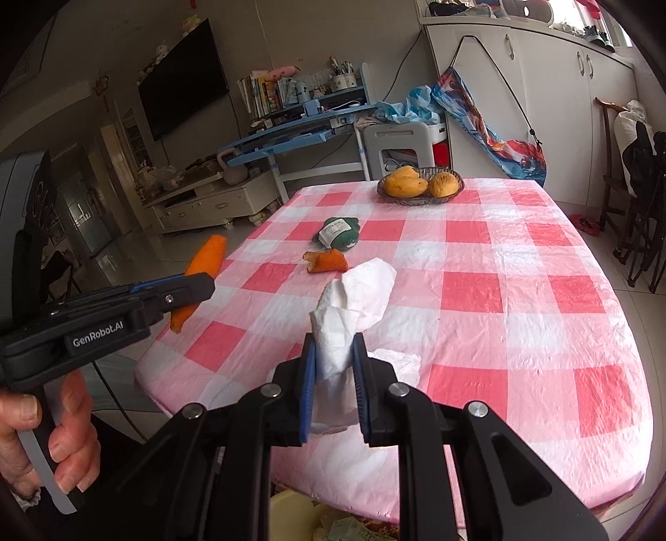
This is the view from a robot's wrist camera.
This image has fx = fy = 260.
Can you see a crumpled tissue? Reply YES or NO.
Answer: YES
